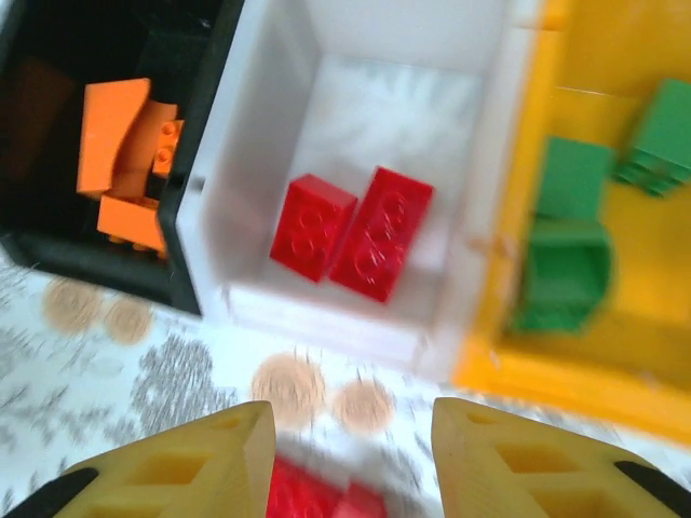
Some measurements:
Does the green lego located at (577, 169) fall inside the right half of the frame? Yes.
With x growing to the right, is centre_x minus the green lego located at (577, 169)'s x less than zero? Yes.
Moving the yellow container located at (603, 53) away from the photo's centre by pushing: which side is the pusher on, right or left? Left.
